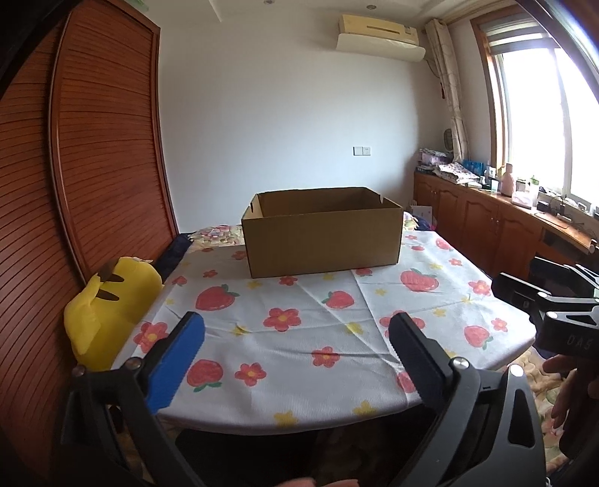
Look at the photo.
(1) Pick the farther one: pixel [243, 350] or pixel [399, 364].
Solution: Pixel [243, 350].
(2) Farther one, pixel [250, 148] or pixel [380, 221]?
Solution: Pixel [250, 148].
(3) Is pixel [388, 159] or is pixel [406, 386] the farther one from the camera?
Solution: Pixel [388, 159].
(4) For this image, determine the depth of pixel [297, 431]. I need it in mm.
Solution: Approx. 178 mm.
